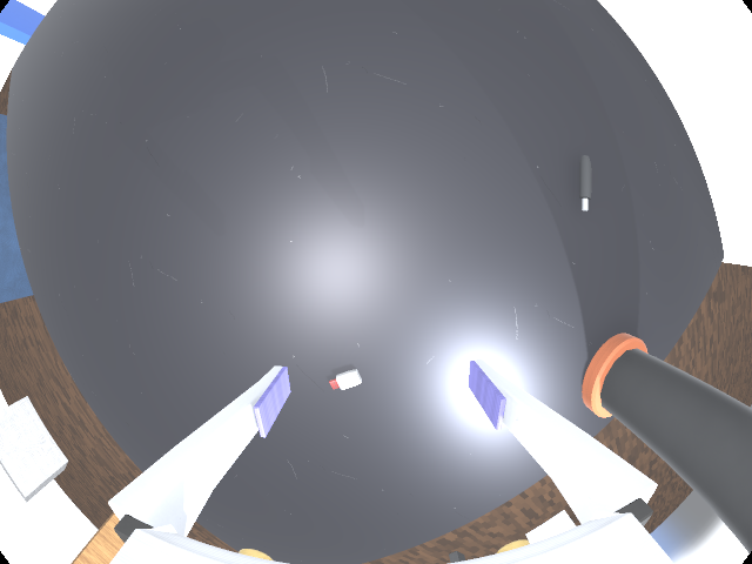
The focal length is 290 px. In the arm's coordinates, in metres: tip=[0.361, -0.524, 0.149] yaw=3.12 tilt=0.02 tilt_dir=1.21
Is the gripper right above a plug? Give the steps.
Plug: pixel (346, 380)
Spot straight below the gripper: (378, 323)
Gap right in the image ~ -0.026 m
Gap up in the image ~ -0.044 m
Image right, in the arm's axes = (cos(yaw), sin(yaw)) = (cos(3.12), sin(3.12)) = (-1.000, 0.022)
Image up, in the arm's axes = (-sin(yaw), cos(yaw)) = (-0.022, -1.000)
Move = gap right * image right + gap up * image up = -0.026 * (-1.000, 0.022) + (-0.044) * (-0.022, -1.000) = (0.027, 0.043) m
Target = tip + move = (0.361, -0.524) + (0.027, 0.043) = (0.388, -0.481) m
Distance to move = sqrt(0.027**2 + 0.043**2) = 0.051 m
Lined up (within 0.02 m)? 0.051 >= 0.02, so no
